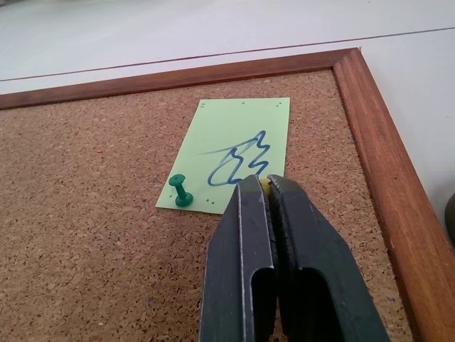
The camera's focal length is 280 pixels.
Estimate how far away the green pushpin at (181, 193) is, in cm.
12.7
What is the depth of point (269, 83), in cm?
17.7
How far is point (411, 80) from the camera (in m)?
0.17
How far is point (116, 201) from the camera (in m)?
0.13
